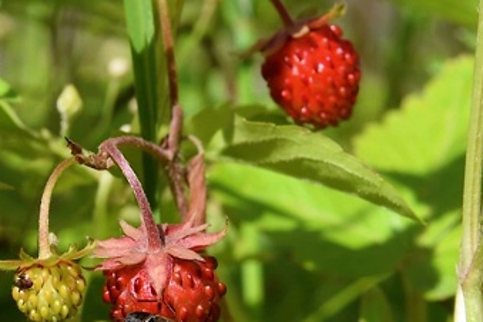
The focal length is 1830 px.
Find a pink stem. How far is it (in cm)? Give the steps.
Position in the image: (137, 193)
Endpoints: (111, 140), (160, 247)
Size in the image = sqrt((160 - 111)^2 + (247 - 140)^2) = 118 px
True size ≈ 1.3 cm
Depth = focal length * true size / size in the image = 1830 * 1.3 / 118 = 20.2 cm
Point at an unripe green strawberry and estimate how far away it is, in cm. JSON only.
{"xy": [47, 285], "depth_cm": 19.7}
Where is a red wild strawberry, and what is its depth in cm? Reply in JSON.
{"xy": [161, 289], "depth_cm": 19.4}
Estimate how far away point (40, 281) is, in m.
0.198
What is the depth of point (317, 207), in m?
0.277
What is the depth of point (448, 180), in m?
0.278
